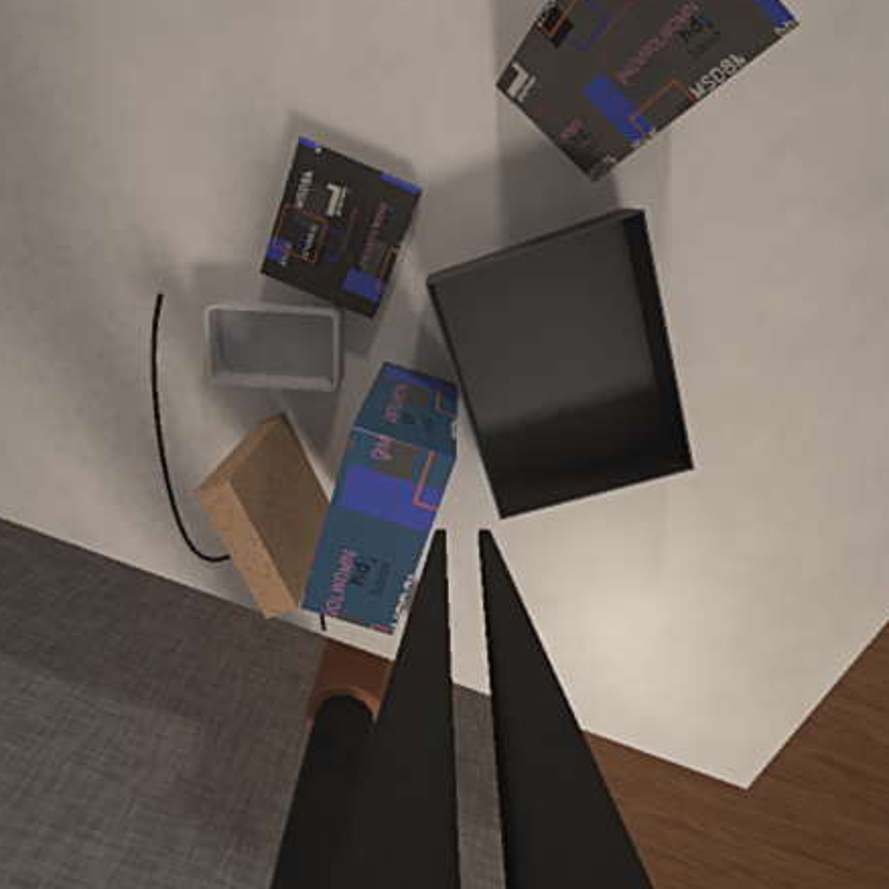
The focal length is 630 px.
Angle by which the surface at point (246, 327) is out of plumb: 90°
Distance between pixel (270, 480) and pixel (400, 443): 15.8 centimeters
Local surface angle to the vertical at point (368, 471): 90°
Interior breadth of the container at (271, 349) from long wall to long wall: 6.2 centimeters
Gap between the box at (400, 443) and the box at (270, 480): 1.5 centimeters
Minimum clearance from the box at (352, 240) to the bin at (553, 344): 3.0 centimeters
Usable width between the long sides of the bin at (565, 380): 15.9 centimeters
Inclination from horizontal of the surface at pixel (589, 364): 0°
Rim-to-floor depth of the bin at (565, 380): 6.4 centimeters
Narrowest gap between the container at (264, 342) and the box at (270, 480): 3.2 centimeters
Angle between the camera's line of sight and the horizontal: 69°
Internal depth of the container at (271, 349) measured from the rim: 3.2 centimeters
